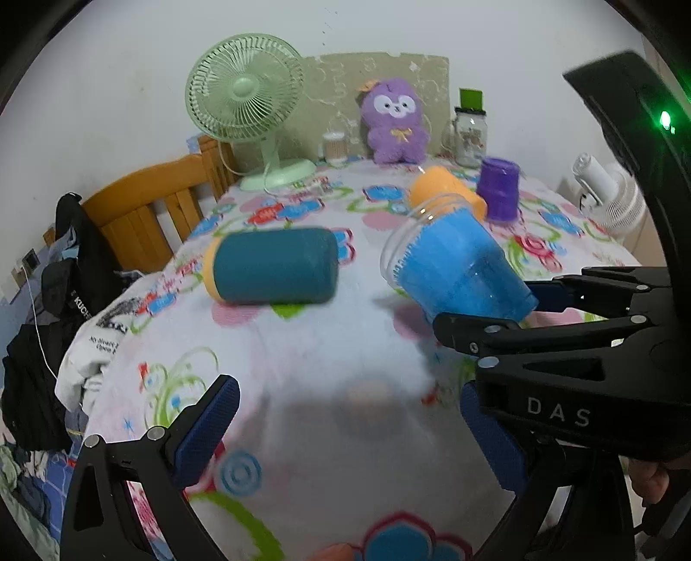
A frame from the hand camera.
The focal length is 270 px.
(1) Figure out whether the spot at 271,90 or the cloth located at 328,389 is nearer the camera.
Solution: The cloth located at 328,389.
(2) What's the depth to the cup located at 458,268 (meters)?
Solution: 0.132 m.
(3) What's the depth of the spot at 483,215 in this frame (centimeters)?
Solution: 26.6 cm.
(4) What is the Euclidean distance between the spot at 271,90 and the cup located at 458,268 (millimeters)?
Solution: 432 mm.
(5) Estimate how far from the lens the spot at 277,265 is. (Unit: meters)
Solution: 0.195 m.
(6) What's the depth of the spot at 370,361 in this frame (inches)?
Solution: 6.9 in.
